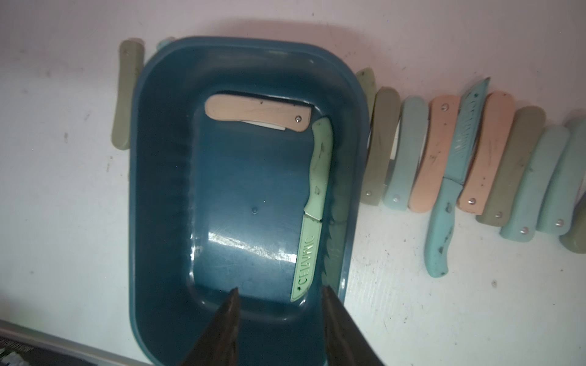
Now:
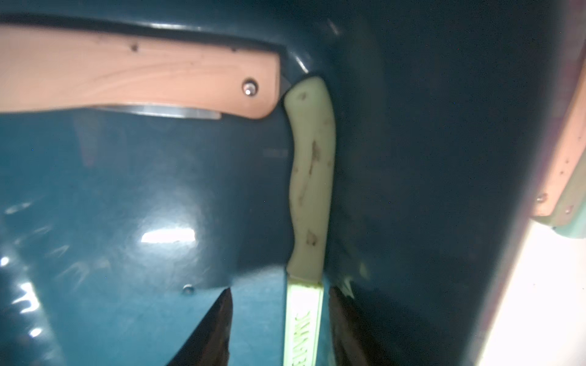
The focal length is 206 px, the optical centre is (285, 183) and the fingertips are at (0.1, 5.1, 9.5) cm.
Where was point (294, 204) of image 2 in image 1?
[310, 172]
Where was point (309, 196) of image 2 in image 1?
[317, 168]
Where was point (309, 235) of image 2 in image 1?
[316, 188]
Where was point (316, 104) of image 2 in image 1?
[324, 127]
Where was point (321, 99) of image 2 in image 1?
[327, 126]
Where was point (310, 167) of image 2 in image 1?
[319, 154]
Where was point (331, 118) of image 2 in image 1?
[331, 134]
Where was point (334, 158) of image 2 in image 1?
[331, 152]
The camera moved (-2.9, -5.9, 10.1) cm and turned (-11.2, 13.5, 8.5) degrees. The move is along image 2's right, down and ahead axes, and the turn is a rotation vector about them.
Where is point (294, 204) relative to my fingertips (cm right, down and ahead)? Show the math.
Match in image 1: (310, 172)
Lens distortion: small
Corrected for the turn = (310, 172) rotated by (11.2, -13.5, -8.5) degrees = (256, 131)
Shift in y = 131 - 204 = -73 px
Pixels from centre = 131 - 183 = -52 px
Depth = (focal length * move down - pixels from centre * move ahead) / shift = (206 * (-5.9) - (-52) * 10.1) / (-73) = (-1215.4 - (-525.2)) / (-73) = -690.2 / (-73) = 9.5 cm
Right of the camera = (x - centre x) * depth / focal length = (294 - 285) * 9.5 / 206 = 0.4 cm
Down from the camera = (y - centre y) * depth / focal length = (204 - 183) * 9.5 / 206 = 1.0 cm
From the fingertips = (right, down, depth) - fingertips = (0.4, 1.0, 9.5) - (0.1, 5.1, 9.5) = (0.3, -4.1, 0.0) cm
If I closed now, would that point be between the fingertips? no
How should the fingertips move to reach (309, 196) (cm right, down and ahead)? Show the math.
Match in image 1: (317, 168)
Lens distortion: small
Corrected for the turn = (317, 168) rotated by (11.2, -13.5, -8.5) degrees = (263, 126)
Shift in y = 126 - 196 = -70 px
Pixels from centre = 126 - 183 = -57 px
Depth = (focal length * move down - pixels from centre * move ahead) / shift = (206 * (-5.9) - (-57) * 10.1) / (-70) = (-1215.4 - (-575.7)) / (-70) = -639.7 / (-70) = 9.1 cm
Right of the camera = (x - centre x) * depth / focal length = (309 - 285) * 9.1 / 206 = 1.1 cm
Down from the camera = (y - centre y) * depth / focal length = (196 - 183) * 9.1 / 206 = 0.6 cm
From the fingertips = (right, down, depth) - fingertips = (1.1, 0.6, 9.1) - (0.1, 5.1, 9.5) = (1.0, -4.5, -0.4) cm
If I closed now, would that point be between the fingertips? no
